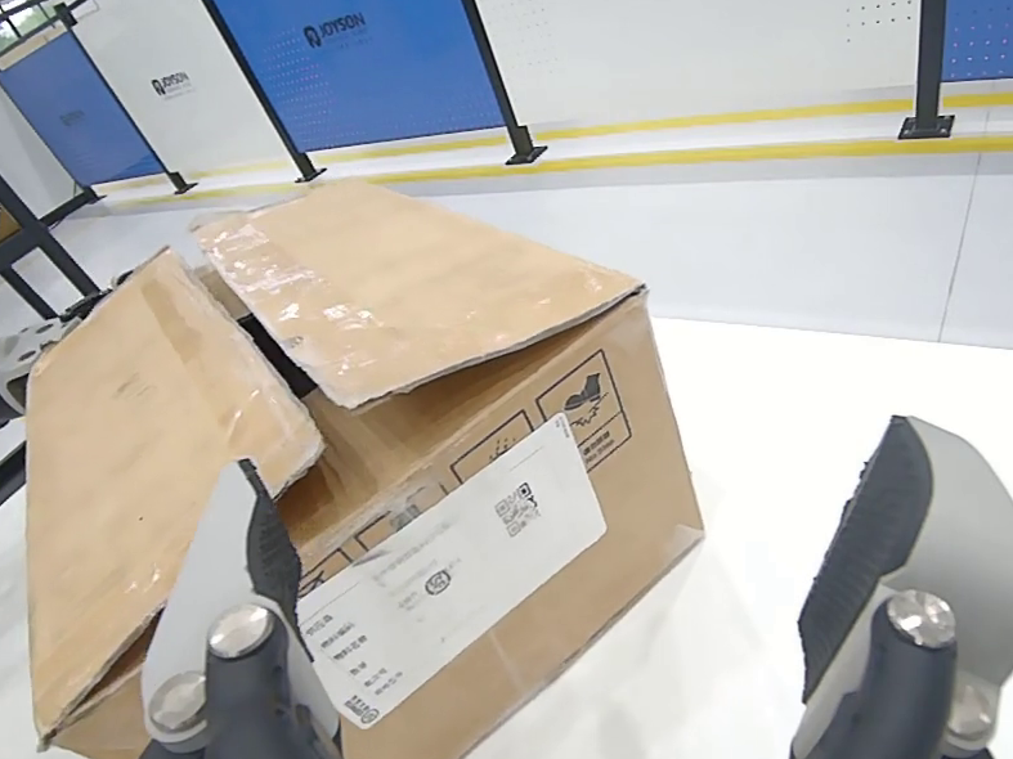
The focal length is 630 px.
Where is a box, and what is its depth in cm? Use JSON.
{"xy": [451, 342], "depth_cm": 22.1}
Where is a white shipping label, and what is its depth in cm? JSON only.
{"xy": [469, 560], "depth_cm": 24.0}
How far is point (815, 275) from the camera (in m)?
1.456
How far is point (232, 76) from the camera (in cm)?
290.5
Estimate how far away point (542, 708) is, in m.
0.303
